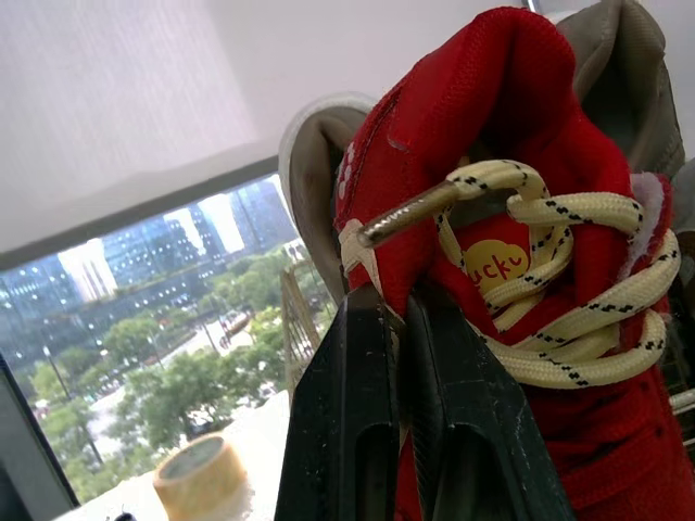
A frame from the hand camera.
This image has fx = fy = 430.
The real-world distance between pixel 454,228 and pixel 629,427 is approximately fifty-six millimetres.
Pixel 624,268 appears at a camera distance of eighty-six millimetres.
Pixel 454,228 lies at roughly one hundred four millimetres from the camera.
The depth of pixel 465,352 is sixty-nine millimetres.
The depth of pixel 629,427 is eighty-eight millimetres.
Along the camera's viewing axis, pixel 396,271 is eighty-three millimetres out.
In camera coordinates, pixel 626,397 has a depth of eighty-nine millimetres.
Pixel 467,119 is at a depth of eighty-two millimetres.
